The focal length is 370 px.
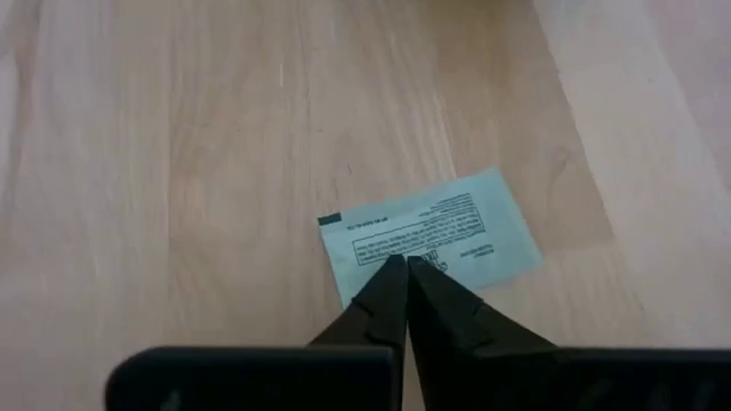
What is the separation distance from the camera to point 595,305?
0.370 feet

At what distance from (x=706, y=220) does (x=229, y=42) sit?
0.176 meters

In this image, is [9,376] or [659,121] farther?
[659,121]

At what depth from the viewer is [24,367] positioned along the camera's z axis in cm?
9.9

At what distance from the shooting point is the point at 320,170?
4.73 inches

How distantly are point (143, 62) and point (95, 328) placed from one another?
0.088 metres

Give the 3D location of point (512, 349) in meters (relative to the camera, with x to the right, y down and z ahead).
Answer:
(0.022, 0.022, 0.056)

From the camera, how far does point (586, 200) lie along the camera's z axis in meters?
0.123

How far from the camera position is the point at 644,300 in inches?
4.49

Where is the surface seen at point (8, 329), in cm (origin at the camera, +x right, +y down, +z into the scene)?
(-9.9, 3.4, 10.1)

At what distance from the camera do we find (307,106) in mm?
127

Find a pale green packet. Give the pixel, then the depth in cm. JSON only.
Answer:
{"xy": [428, 233], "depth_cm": 11.6}

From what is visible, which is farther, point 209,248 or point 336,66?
point 336,66

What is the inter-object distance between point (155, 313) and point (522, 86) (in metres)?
0.142

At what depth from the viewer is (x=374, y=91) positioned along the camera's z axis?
13.0cm

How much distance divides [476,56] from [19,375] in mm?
172

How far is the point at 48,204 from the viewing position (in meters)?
0.111
